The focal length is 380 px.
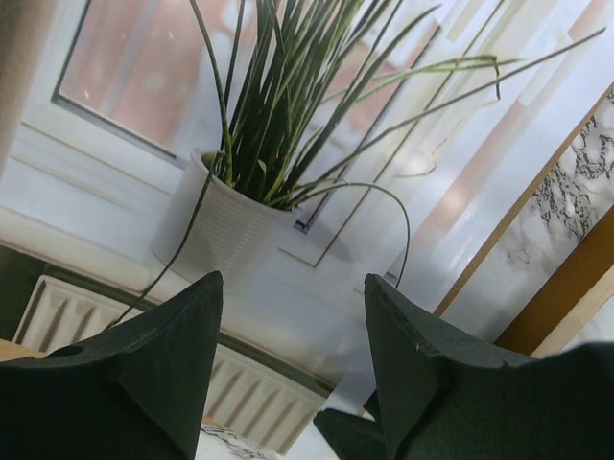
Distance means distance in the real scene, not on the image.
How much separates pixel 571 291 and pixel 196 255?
18.1cm

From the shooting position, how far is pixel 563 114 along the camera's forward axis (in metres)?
0.15

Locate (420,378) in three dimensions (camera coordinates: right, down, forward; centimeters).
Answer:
(2.2, 2.9, 7.5)

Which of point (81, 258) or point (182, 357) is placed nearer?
point (182, 357)

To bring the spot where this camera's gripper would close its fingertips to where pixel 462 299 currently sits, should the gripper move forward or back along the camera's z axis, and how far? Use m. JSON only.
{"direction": "forward", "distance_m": 0.043}

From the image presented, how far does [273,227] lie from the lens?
0.499 ft

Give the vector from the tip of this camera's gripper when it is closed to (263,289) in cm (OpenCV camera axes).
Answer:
(-1.4, 0.5, 1.4)

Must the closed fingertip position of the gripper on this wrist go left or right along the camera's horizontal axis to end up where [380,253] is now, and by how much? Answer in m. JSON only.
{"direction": "right", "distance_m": 0.038}

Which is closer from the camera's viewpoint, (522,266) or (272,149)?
(272,149)

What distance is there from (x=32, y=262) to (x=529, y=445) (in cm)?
16.9

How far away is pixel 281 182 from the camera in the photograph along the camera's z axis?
145mm

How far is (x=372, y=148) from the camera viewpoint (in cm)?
14.6

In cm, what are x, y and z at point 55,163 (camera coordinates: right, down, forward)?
(-9.1, -2.5, 13.2)

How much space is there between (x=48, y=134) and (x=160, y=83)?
43 mm

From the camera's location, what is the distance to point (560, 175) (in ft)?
0.55

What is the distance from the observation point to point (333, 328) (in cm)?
17.6

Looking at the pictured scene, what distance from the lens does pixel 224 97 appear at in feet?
0.43

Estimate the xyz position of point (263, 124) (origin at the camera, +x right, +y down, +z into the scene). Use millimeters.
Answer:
(-17, -40, 134)

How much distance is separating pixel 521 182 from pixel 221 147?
0.423ft

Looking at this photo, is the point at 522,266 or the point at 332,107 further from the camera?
the point at 522,266

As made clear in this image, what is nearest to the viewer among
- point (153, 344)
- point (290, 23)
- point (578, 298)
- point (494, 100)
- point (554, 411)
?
point (554, 411)

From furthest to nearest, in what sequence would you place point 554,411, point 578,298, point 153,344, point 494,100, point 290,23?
1. point 578,298
2. point 494,100
3. point 290,23
4. point 153,344
5. point 554,411

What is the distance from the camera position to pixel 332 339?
0.583 ft

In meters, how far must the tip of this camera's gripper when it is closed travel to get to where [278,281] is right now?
0.01

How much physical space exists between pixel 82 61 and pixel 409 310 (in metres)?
0.13

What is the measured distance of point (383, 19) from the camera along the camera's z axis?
5.00 inches

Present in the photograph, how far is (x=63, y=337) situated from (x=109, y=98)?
10.3cm
